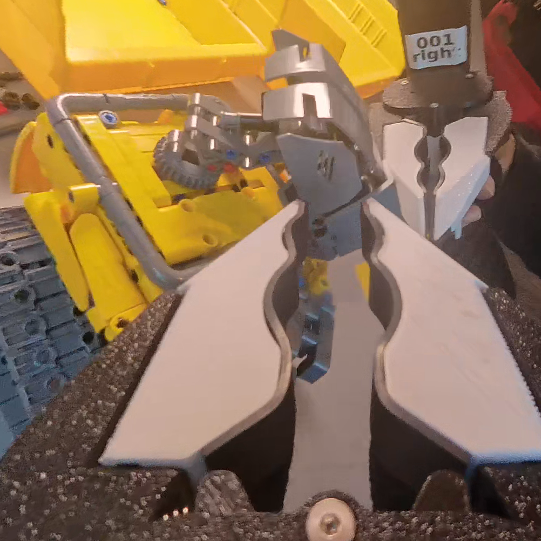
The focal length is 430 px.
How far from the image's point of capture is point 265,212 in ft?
0.610

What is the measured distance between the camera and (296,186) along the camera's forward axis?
0.144m

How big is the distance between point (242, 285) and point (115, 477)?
0.044 meters

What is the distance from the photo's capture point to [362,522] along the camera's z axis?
5.3 centimetres

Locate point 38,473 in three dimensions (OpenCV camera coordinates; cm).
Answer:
(-3.1, 2.8, 6.9)

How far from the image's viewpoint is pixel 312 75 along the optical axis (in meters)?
0.133

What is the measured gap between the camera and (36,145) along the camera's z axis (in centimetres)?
18.2

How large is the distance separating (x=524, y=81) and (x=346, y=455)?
1.353 meters

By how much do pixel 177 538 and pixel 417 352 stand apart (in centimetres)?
4.7

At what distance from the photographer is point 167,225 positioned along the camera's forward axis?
161mm

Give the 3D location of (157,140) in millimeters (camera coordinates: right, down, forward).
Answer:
(-43, -53, 182)

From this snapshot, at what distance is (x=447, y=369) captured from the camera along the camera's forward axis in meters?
0.074

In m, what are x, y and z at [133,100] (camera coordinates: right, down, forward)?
(-0.054, -0.070, 0.187)

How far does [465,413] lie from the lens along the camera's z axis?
6.7 cm

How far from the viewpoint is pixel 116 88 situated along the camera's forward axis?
1.089 ft
